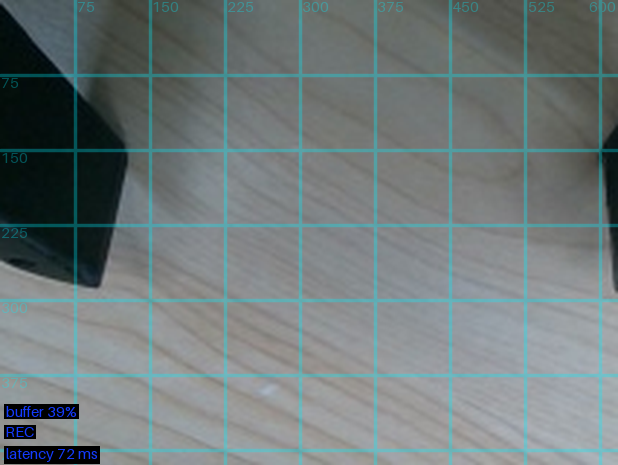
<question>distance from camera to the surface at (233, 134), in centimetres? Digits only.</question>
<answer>10.6</answer>
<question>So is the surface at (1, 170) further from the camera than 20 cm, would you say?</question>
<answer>no</answer>
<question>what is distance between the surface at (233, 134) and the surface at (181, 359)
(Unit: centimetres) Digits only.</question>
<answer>4.6</answer>
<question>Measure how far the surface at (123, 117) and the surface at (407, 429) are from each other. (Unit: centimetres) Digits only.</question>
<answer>7.7</answer>
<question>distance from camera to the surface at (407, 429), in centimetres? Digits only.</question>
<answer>12.5</answer>
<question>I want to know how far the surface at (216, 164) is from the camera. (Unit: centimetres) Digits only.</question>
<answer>10.8</answer>
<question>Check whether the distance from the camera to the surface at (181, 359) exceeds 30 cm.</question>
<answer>no</answer>
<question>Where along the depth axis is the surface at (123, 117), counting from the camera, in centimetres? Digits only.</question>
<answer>10.8</answer>
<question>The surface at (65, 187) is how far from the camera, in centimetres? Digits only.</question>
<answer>8.6</answer>
